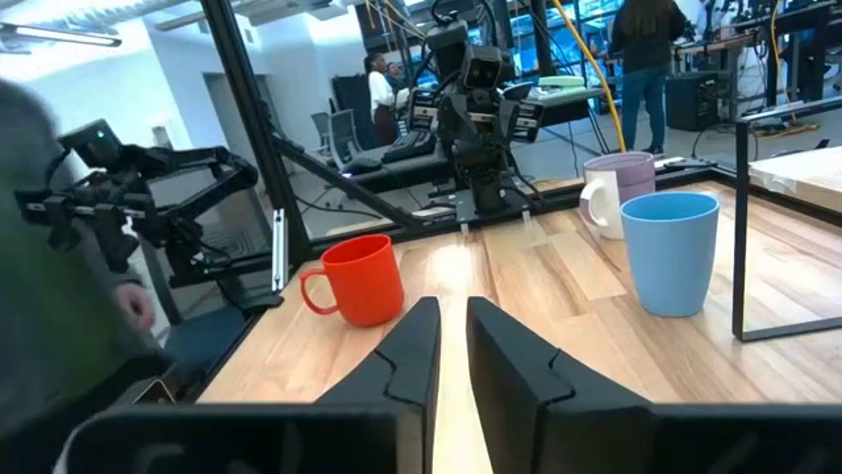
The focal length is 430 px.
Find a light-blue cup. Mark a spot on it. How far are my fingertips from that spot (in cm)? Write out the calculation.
Where the fingertips would meet: pixel (459, 312), depth ~ 10.9 cm
Light-blue cup: pixel (653, 235), depth ~ 36.7 cm
Ahead = object depth - fingertip depth = 36.7 - 10.9 = 25.8 cm
Right of the fingertips ~ 19.3 cm
Down from the fingertips ~ -2.3 cm
Distance = sqrt(ahead**2 + right**2 + down**2) = sqrt(25.8**2 + 19.3**2 + (-2.3)**2) = 32.3 cm
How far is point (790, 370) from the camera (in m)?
0.310
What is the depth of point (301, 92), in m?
5.068
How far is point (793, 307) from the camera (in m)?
0.371
